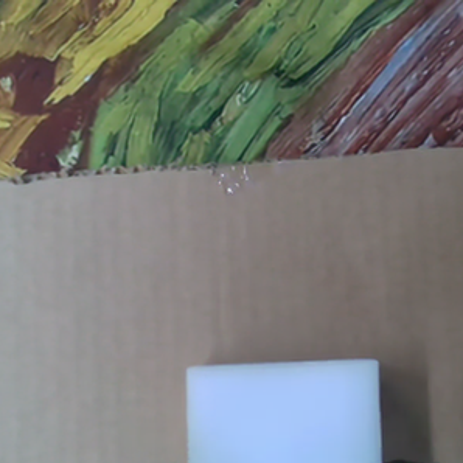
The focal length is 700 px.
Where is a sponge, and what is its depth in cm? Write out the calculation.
Position in the image: (283, 412)
Edges: (186, 430), (379, 425)
Apparent size = sqrt((379 - 186)^2 + (430 - 425)^2) = 193 px
True size ≈ 6.7 cm
Distance = focal length * true size / apparent size = 700 * 6.7 / 193 = 24.3 cm
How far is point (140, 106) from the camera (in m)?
0.295
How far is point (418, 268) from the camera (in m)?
0.284
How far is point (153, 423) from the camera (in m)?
0.277
